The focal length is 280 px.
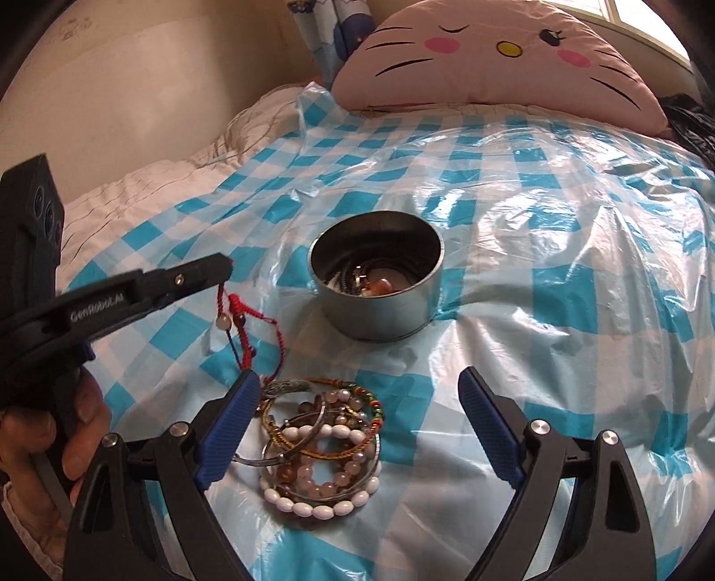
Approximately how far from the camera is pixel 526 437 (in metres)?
0.065

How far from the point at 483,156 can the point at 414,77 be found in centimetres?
46.0

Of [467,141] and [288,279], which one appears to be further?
[467,141]

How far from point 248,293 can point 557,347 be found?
0.258m

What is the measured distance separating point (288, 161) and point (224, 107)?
1.734 ft

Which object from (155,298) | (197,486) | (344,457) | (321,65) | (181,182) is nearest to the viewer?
(197,486)

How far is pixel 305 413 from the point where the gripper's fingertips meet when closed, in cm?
5.1

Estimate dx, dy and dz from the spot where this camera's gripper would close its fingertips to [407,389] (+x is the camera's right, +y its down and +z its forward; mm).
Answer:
(28, 16, 26)

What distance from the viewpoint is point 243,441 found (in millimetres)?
141

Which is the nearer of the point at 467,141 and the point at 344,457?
the point at 344,457

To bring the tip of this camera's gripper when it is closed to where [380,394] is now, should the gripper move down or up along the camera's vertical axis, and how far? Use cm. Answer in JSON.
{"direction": "down", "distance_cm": 2.1}

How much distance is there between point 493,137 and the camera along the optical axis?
44.4 centimetres

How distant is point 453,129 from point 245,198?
1.591 feet

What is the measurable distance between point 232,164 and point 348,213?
0.442 m

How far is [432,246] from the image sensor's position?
0.653 feet

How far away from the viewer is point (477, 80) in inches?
20.91

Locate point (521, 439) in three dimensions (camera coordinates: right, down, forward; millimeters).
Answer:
(49, 42, 64)

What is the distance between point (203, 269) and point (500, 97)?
0.836m

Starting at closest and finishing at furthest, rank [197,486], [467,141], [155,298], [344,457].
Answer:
[197,486] < [155,298] < [344,457] < [467,141]

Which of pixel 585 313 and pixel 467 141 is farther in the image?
pixel 467 141

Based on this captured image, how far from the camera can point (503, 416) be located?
0.075 metres

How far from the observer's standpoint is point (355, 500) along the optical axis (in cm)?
10.8

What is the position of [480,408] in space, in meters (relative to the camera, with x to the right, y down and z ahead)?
(0.045, 0.040, 0.089)

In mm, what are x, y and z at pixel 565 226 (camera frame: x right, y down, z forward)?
(196, -69, 200)

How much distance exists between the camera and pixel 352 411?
0.497 ft

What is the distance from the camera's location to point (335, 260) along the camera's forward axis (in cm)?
22.9

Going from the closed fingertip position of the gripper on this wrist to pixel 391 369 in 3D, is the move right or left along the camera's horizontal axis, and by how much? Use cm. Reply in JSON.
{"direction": "right", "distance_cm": 2.0}
